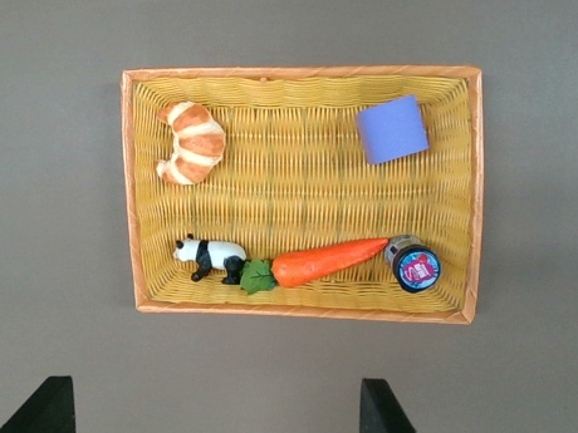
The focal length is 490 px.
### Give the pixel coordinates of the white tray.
I can't answer that: there isn't a white tray in the photo.

### What distance separates the orange-yellow tray located at column 302, row 78 from the camera?
about 0.542 m

### Depth of the point at column 532, row 257 from the viewer?
about 0.619 m

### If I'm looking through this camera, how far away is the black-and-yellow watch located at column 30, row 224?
I don't see a black-and-yellow watch.

### Give me the depth of the point at column 138, row 172.
about 0.566 m

